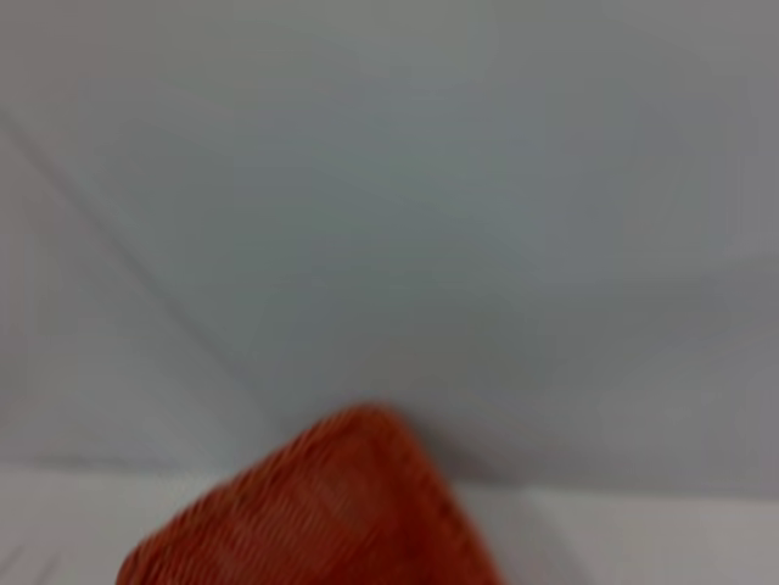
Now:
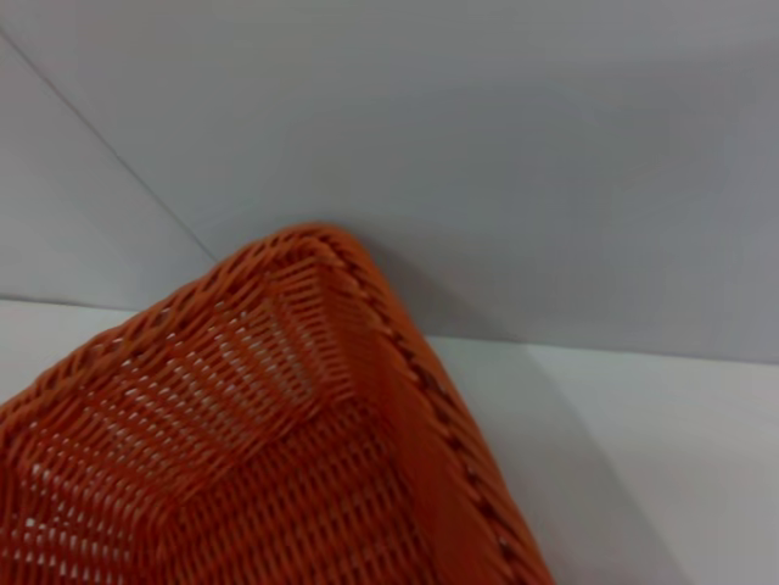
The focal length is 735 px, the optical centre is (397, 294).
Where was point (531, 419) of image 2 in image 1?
[520, 558]
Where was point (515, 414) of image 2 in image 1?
[509, 555]
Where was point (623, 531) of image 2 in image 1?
out of view
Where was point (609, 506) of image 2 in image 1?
out of view
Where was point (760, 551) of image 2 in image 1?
out of view
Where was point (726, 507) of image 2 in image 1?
out of view
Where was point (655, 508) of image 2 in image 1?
out of view
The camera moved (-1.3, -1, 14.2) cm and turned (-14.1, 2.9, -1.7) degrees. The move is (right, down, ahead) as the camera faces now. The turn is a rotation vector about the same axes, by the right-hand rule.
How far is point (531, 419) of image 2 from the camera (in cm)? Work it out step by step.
Same point in image 1: (520, 558)
Lens distortion: small
Corrected for the turn = (520, 558) rotated by (14.1, -2.9, 1.7) degrees = (471, 368)
Disparity in x = 471 - 531 = -60 px
Pixels from centre = 471 - 397 = 74 px
Depth = (focal length * move right - pixels from centre * move ahead) / disparity = (735 * (-1.3) - 74 * 14.2) / (-60) = (-955.5 - 1050.8) / (-60) = -2006.3 / (-60) = 33.4 cm
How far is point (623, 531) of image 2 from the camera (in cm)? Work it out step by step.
Same point in image 1: out of view, so can't triangulate
Depth by eye ≈ 28.2 cm
